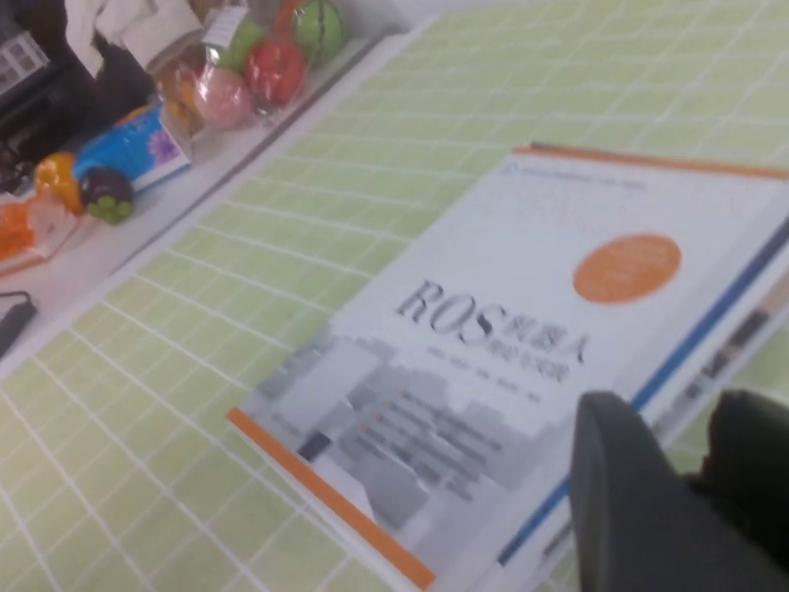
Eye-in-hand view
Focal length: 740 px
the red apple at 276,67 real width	7.6cm
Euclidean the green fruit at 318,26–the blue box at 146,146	28.5cm
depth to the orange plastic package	93.3cm
